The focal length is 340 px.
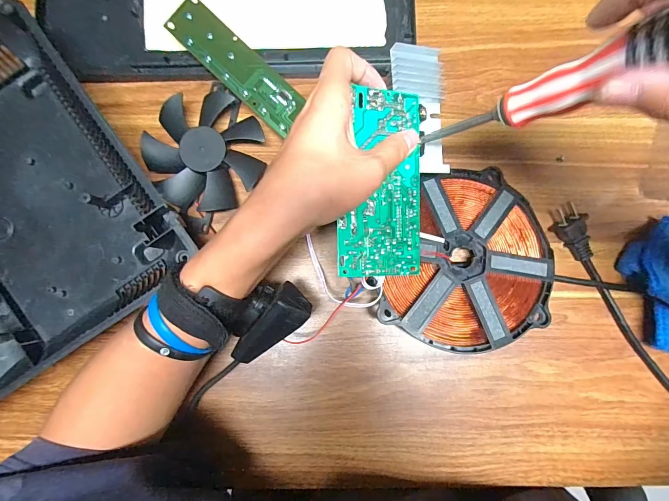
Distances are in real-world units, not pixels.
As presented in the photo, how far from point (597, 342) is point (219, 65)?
0.43 metres

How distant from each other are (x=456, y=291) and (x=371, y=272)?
0.288ft

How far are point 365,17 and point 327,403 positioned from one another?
366 mm

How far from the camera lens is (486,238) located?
301mm

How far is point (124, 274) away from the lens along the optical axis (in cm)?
30.2

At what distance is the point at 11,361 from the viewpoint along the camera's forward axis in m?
0.30

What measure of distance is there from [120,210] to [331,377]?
0.24 metres

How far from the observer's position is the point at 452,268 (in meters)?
0.30

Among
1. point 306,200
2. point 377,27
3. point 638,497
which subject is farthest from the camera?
point 638,497

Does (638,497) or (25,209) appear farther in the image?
(638,497)

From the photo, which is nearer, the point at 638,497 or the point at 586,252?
the point at 586,252

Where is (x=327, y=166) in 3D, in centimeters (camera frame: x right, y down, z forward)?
(-0.4, -5.2, 21.4)

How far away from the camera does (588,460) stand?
0.30m

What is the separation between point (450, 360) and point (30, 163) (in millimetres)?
416

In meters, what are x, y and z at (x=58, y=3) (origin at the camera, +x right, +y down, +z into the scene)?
(-0.261, -0.232, 0.337)

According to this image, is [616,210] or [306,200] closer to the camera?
[306,200]

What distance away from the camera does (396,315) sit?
28.8 cm

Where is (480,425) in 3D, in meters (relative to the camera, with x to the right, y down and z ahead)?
(0.134, 0.161, 0.303)

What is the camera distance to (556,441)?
0.985 ft

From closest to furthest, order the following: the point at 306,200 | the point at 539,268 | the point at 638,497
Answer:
the point at 306,200 → the point at 539,268 → the point at 638,497

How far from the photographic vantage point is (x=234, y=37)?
0.32 meters

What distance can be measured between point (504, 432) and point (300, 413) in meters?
0.19

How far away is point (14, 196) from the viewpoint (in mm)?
308
